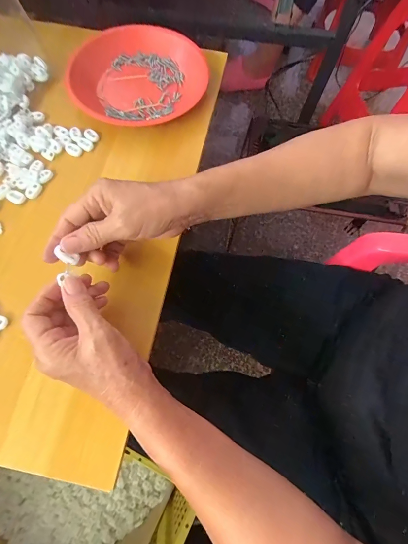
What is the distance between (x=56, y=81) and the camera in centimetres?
41.7

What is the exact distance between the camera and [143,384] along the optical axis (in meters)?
0.248

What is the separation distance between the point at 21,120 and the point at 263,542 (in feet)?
1.723

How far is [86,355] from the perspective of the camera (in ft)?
0.761

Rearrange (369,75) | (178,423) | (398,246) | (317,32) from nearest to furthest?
(178,423) → (398,246) → (317,32) → (369,75)

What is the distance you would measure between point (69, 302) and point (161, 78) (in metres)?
0.370

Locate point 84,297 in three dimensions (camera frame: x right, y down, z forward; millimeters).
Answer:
(-103, 22, 248)

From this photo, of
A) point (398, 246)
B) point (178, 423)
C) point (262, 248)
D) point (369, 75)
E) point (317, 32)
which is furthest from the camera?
point (369, 75)

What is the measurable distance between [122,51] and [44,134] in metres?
0.191

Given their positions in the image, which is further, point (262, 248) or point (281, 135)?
point (262, 248)

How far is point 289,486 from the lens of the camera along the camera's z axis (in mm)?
261

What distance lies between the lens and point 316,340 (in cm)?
43.9

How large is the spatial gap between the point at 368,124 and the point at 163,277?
0.268 meters

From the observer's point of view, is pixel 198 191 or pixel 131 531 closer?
pixel 198 191

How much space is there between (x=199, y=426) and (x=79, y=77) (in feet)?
1.541

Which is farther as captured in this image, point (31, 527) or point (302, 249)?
point (302, 249)

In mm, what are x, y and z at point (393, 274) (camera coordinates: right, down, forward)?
(302, 4, 459)

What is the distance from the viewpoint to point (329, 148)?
0.960 ft

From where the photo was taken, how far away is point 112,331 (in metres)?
0.243

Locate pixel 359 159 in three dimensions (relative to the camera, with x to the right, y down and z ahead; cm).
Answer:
(15.8, -11.4, 29.3)

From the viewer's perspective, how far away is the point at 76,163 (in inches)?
14.97

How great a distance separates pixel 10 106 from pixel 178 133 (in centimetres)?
22.5

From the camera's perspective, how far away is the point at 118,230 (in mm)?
259
